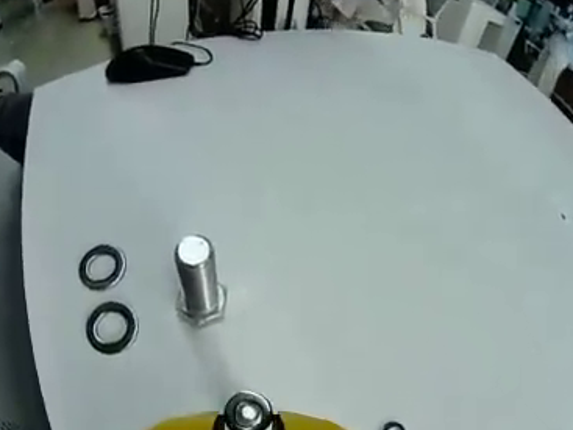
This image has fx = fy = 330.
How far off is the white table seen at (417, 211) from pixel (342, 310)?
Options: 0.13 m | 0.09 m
0.13 m

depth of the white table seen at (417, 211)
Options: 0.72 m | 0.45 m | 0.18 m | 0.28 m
0.28 m

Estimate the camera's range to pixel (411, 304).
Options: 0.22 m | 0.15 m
0.22 m

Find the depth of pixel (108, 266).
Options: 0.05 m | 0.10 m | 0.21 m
0.21 m

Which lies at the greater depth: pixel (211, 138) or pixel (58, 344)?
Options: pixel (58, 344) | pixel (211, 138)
pixel (211, 138)

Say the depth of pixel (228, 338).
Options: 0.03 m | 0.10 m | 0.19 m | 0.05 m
0.19 m

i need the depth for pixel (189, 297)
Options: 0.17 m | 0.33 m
0.17 m

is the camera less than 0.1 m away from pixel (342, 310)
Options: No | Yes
No

